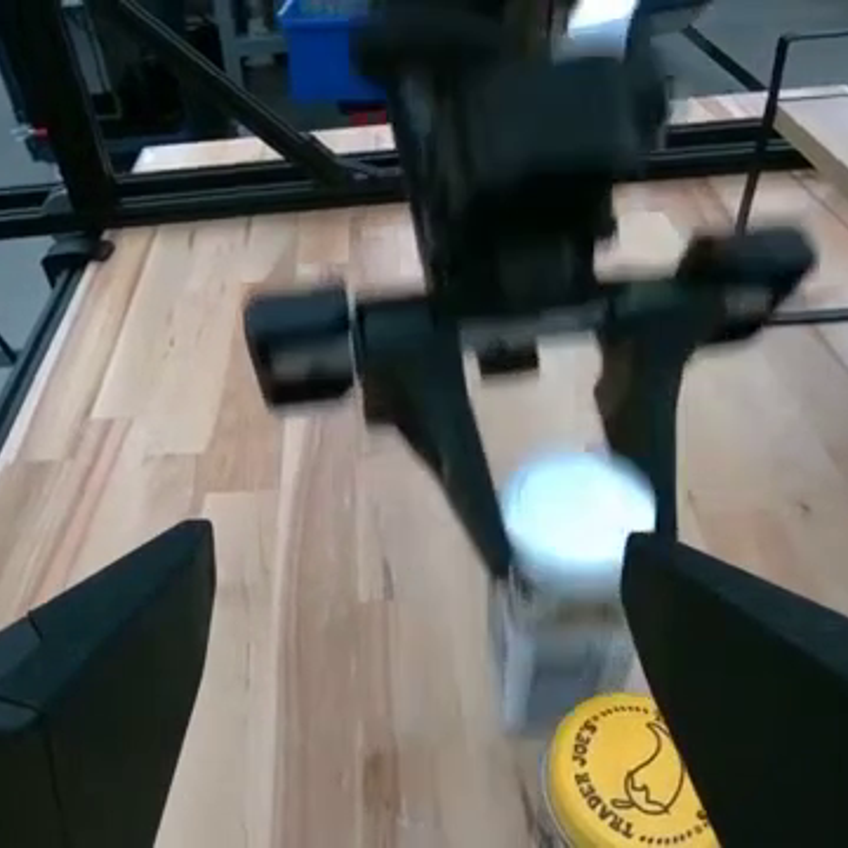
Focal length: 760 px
What does the lid at (x=575, y=498) measure across? Tell me briefly.
Answer:
The lid at (x=575, y=498) is roughly 40 mm across.
